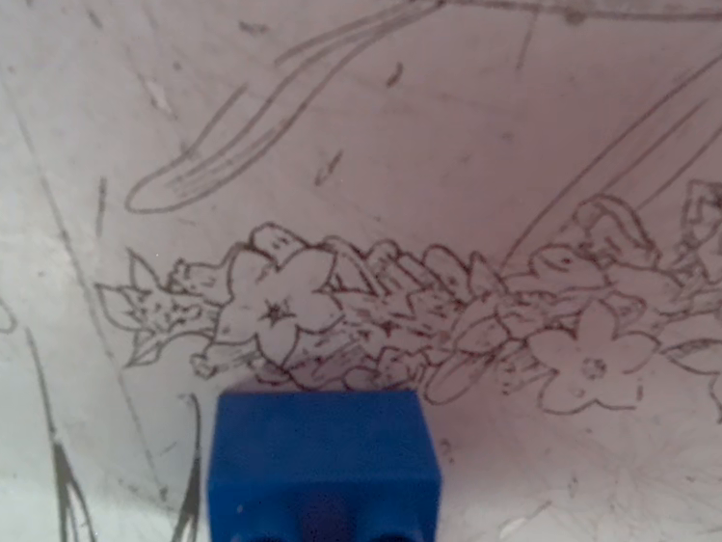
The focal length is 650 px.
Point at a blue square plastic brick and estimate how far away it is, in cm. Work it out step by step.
Position in the image: (325, 481)
Edges: (207, 490), (440, 487)
Span in the image = √((440 - 207)² + (490 - 487)²) = 233 px
True span ≈ 3.1 cm
Distance = focal length × true span / span in the image = 650 × 3.1 / 233 = 8.6 cm
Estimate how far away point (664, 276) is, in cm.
9.9
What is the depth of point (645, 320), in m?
0.10
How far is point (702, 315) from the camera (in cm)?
10.3
